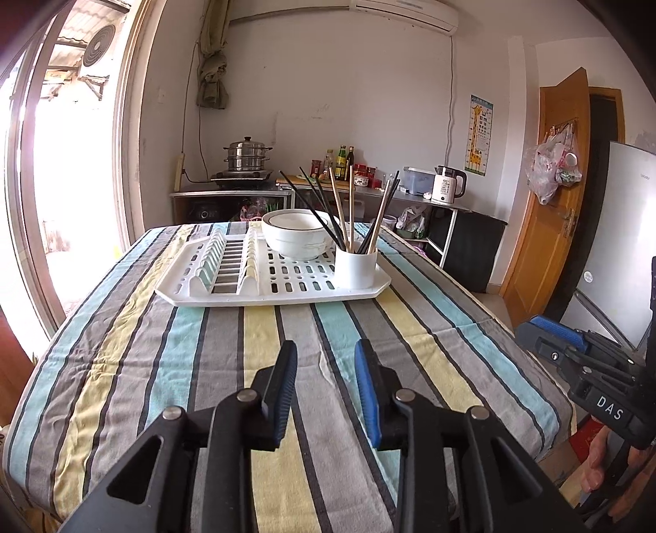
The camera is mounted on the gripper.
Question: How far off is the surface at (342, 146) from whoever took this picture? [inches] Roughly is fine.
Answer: 62 in

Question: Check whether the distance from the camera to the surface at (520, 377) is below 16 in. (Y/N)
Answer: Y

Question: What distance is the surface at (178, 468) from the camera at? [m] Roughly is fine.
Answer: 0.05 m

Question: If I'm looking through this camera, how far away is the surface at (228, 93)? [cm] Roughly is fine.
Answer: 133 cm

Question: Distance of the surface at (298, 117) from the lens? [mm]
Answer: 1482 mm

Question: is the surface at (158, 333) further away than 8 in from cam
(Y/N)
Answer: Y

